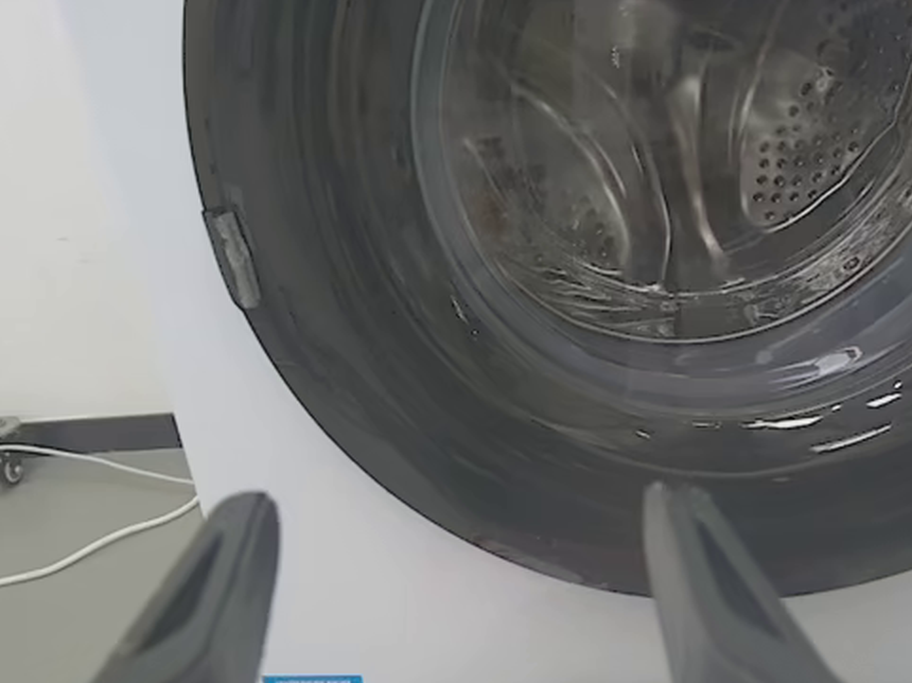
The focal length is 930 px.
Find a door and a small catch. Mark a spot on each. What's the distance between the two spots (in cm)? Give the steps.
Door: at (776, 175), depth ≈ 48.9 cm
Small catch: at (233, 256), depth ≈ 43.4 cm
Difference across the image ≈ 27.7 cm
Depth difference = 48.9 - 43.4 = 5.5 cm
Straight-line distance = √(difference across the image² + depth difference²) = √(27.7² + 5.5²) = 28.2 cm
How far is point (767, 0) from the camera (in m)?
0.440
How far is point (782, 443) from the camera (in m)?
0.491
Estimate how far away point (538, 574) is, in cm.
56.8
